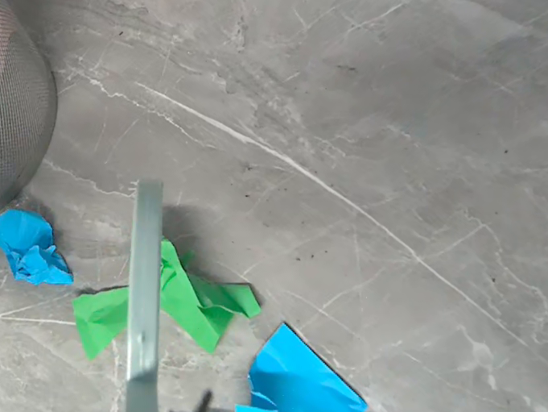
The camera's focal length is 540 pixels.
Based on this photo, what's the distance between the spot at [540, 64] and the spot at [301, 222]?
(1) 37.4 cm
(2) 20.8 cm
2

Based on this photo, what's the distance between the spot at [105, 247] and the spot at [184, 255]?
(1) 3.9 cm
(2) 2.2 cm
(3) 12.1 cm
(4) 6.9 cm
4

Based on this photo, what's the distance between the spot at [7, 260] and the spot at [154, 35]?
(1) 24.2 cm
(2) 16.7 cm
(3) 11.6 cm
1

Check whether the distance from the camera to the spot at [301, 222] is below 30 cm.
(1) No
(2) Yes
1

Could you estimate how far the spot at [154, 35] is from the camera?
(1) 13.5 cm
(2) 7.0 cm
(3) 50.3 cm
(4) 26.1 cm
3

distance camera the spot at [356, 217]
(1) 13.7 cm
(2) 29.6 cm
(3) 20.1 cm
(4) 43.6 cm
4

